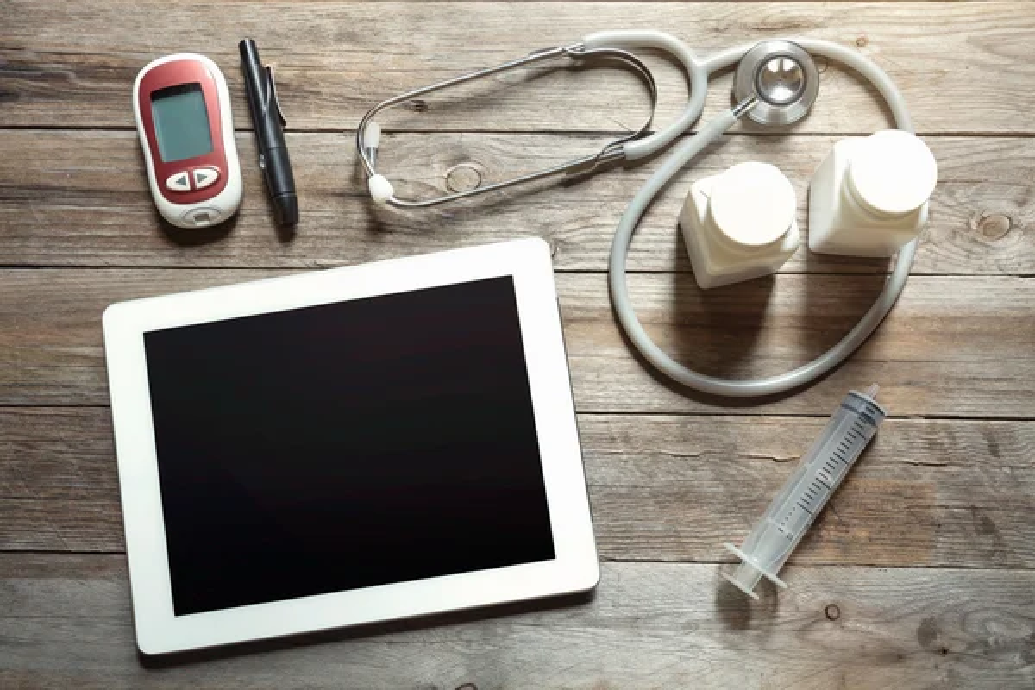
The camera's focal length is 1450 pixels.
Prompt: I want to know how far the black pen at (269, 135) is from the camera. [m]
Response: Roughly 0.764 m

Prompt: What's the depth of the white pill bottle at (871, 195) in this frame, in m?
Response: Roughly 0.699 m

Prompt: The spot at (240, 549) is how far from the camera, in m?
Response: Roughly 0.734 m

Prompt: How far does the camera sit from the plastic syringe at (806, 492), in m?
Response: Roughly 0.750 m

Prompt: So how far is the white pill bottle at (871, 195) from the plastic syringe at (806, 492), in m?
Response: Roughly 0.159 m

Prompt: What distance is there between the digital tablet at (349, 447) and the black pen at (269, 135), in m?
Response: Roughly 0.171 m

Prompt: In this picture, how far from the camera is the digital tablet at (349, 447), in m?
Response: Roughly 0.736 m

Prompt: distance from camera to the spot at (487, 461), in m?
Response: Roughly 0.731 m

